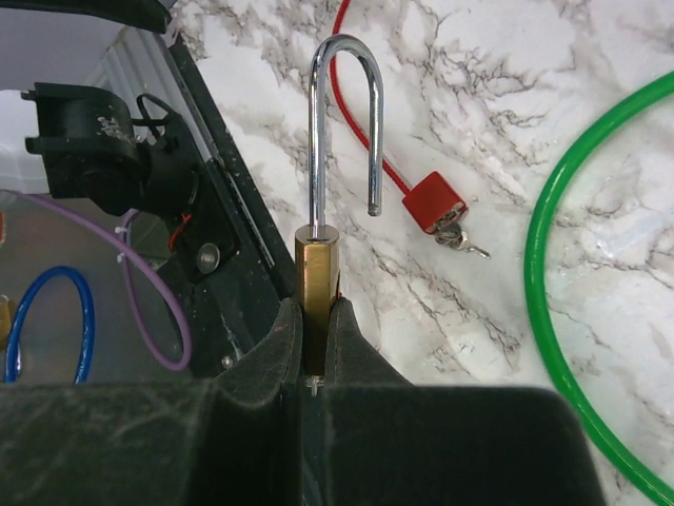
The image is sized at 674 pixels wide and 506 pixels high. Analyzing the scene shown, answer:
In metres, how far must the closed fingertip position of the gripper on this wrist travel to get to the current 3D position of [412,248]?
0.172

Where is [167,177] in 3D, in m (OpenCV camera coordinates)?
(-0.162, -0.073, 0.389)

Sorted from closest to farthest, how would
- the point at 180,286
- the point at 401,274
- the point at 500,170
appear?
the point at 500,170 < the point at 401,274 < the point at 180,286

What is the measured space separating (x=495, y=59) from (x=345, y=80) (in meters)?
0.125

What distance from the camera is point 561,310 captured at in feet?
0.835

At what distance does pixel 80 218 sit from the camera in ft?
1.097

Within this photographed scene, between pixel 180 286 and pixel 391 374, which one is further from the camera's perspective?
pixel 180 286

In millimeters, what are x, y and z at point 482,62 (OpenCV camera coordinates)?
(105, -142, 302)

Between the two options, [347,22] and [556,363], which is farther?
[347,22]

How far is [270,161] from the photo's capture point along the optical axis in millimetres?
391

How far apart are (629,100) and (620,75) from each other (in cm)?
2.5

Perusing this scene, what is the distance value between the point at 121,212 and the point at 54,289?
256mm

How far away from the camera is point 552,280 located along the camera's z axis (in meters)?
0.259

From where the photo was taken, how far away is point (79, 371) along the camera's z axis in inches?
18.44

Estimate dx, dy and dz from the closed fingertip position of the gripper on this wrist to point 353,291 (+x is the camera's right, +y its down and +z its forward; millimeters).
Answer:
(17, 9, 179)

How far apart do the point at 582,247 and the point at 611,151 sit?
62mm

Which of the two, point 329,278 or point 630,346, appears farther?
point 630,346

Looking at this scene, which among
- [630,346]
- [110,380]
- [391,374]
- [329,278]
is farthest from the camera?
[110,380]

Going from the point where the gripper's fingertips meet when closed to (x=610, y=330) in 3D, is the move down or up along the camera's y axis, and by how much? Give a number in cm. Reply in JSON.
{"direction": "down", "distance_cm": 2.5}

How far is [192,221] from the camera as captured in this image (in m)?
0.421

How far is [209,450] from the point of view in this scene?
3.2cm

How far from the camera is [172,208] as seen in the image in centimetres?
41.0

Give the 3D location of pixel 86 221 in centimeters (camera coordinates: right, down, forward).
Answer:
(-20.6, -2.7, 33.4)

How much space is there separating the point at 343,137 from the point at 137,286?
283 millimetres

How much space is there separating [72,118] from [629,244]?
0.393m

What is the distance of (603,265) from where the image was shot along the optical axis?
0.247 metres

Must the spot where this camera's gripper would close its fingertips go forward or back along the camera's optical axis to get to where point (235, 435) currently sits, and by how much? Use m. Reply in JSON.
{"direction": "back", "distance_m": 0.110}
